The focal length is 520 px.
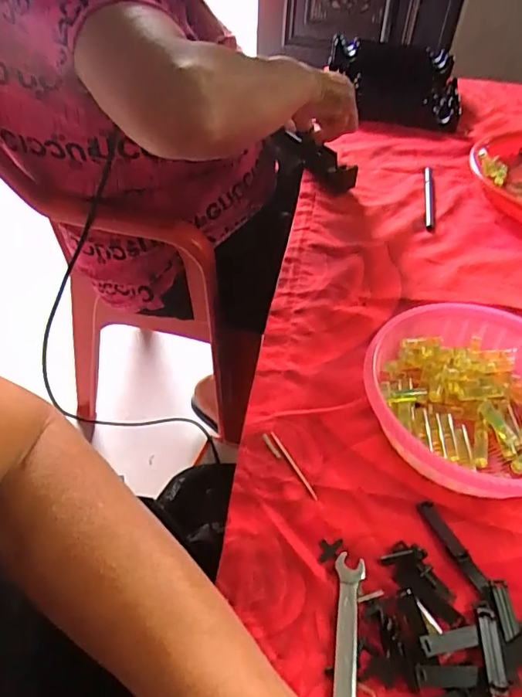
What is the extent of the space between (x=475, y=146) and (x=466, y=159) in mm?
21

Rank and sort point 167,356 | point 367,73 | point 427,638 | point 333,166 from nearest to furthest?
point 427,638
point 333,166
point 367,73
point 167,356

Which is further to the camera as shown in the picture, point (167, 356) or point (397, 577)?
point (167, 356)

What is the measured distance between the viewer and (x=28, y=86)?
21.04 inches

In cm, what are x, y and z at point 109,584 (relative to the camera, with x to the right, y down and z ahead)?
(-7.2, 11.2, 24.5)

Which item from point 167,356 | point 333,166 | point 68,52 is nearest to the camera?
point 68,52

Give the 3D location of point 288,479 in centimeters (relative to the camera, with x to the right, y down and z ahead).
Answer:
(2.0, 9.4, 37.0)

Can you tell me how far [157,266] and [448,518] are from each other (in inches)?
17.37

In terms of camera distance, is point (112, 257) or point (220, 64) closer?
point (220, 64)

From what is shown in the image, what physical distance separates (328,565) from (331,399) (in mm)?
135

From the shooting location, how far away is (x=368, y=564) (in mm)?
334

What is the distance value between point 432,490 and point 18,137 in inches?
21.85

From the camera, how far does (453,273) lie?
1.794 feet

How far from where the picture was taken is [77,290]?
747mm

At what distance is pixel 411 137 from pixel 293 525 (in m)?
0.613

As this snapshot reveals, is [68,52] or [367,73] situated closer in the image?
[68,52]

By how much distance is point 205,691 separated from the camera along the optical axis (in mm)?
226

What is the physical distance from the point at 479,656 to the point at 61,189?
1.950ft

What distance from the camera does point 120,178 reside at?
1.940 ft

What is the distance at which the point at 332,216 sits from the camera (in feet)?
1.980

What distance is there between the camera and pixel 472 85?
893mm

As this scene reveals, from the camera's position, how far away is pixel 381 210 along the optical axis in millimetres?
620

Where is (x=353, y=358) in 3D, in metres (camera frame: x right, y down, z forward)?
(0.081, 0.008, 0.452)
